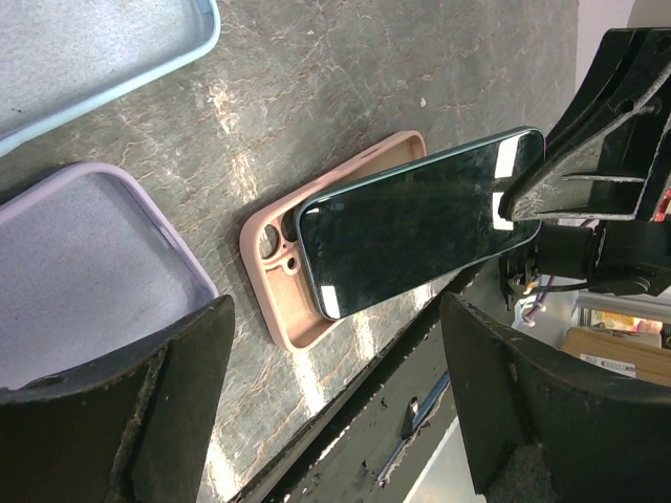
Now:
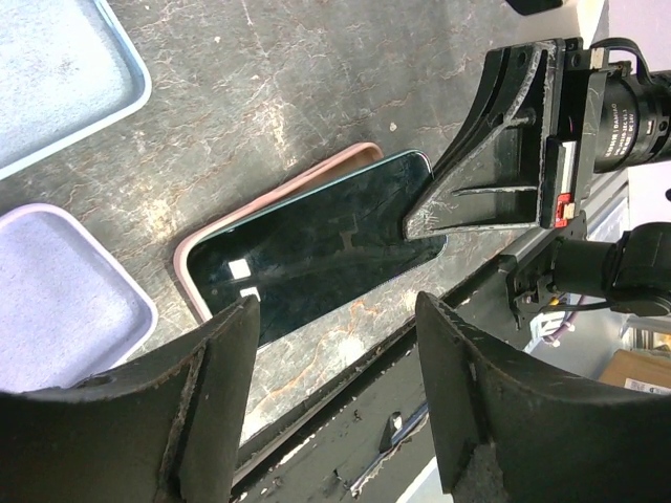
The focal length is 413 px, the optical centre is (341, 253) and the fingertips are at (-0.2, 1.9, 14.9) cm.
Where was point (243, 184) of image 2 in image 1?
[296, 154]
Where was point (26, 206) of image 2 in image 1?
[81, 166]
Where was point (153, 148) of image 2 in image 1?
[211, 104]
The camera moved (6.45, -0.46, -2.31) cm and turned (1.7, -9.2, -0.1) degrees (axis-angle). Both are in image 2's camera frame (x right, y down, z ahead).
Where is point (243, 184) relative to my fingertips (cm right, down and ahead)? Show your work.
In image 1: (296, 154)
Lens distortion: small
With the camera's turn undone = (296, 154) rotated by (-1.7, 9.2, 0.1) degrees = (363, 167)
Shift in x = 363 - 243 = 120 px
Pixels from centre = 363 - 341 = 22 px
Depth = (focal length · move right - pixels from centre · move ahead) / shift = (413 · 6.45 - 22 · (-2.31)) / 120 = (2663.85 - (-50.82)) / 120 = 2714.67 / 120 = 22.6 cm
Right of the camera = (x - centre x) · depth / focal length = (243 - 341) · 22.6 / 413 = -5.4 cm
Down from the camera = (y - centre y) · depth / focal length = (184 - 253) · 22.6 / 413 = -3.8 cm
From the fingertips = (right, down, depth) - fingertips = (-5.4, -3.8, 22.6) - (-0.2, 1.9, 14.9) = (-5.2, -5.7, 7.7) cm
Between the fingers? no
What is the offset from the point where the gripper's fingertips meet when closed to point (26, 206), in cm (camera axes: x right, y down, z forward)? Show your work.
In image 1: (81, 166)
Lens distortion: small
With the camera's turn undone = (81, 166) rotated by (-1.7, 9.2, 0.1) degrees = (167, 185)
Shift in x = 167 - 26 = 141 px
Pixels from centre = 167 - 341 = -174 px
Depth = (focal length · move right - pixels from centre · move ahead) / shift = (413 · 6.45 - (-174) · (-2.31)) / 141 = (2663.85 - 401.94) / 141 = 2261.91 / 141 = 16.0 cm
Right of the camera ≈ -12.4 cm
Down from the camera ≈ -1.8 cm
From the fingertips = (right, down, depth) - fingertips = (-12.4, -1.8, 16.0) - (-0.2, 1.9, 14.9) = (-12.2, -3.7, 1.1) cm
Between the fingers? no
